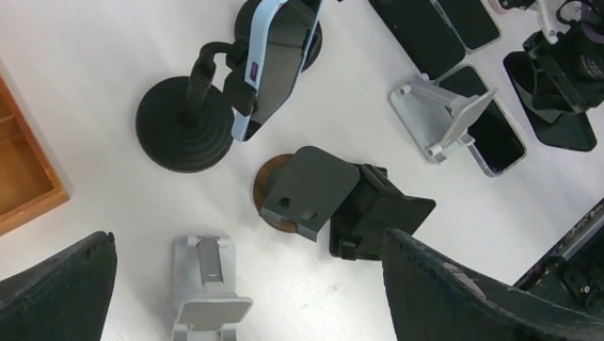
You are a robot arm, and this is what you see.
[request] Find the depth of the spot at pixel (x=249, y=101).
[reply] 32.4 cm
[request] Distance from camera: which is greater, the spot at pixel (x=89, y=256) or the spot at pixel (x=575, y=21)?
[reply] the spot at pixel (x=575, y=21)
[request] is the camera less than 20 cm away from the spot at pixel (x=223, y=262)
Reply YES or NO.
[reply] NO
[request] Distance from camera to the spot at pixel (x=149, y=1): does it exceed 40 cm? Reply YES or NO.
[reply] YES
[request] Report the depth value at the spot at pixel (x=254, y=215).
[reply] 52.2 cm
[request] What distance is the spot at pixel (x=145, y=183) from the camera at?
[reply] 48.9 cm
